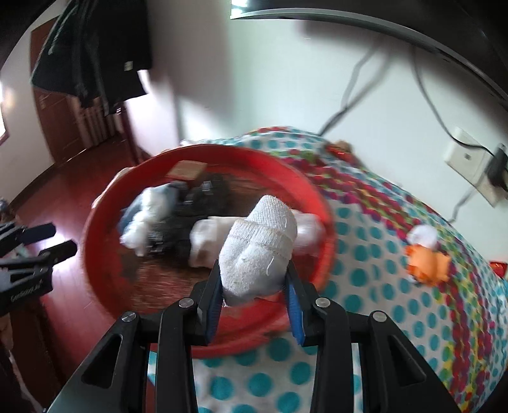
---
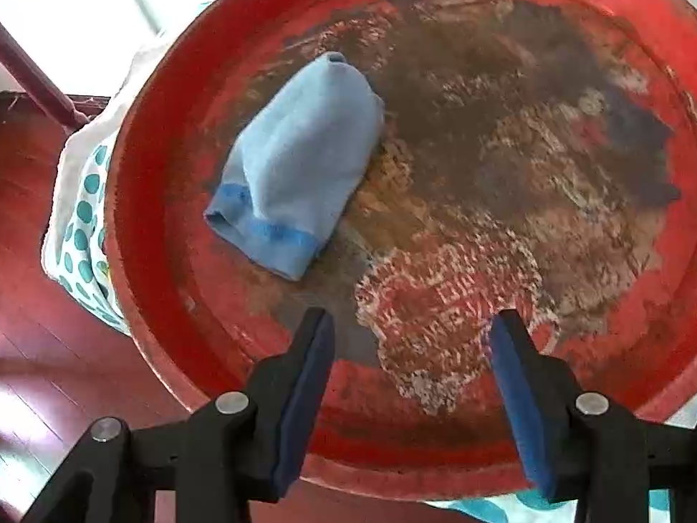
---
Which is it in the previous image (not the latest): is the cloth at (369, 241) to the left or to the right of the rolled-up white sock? right
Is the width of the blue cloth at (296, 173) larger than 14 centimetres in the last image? no
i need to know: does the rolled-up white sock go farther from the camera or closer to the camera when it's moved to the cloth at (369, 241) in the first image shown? farther
